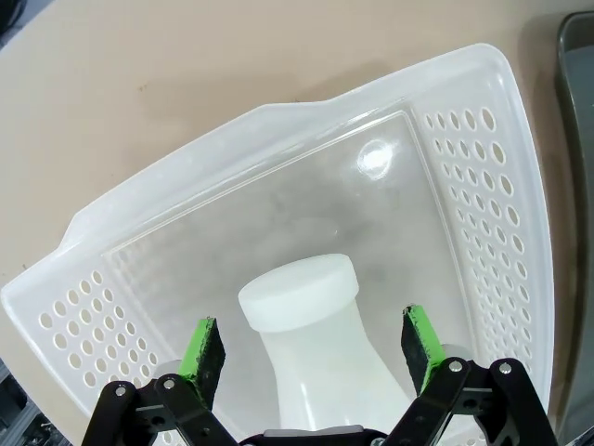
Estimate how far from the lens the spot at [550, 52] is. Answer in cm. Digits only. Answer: 14
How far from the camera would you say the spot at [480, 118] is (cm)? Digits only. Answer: 10
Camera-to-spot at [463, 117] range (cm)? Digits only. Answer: 11
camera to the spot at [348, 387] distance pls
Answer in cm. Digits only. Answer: 12
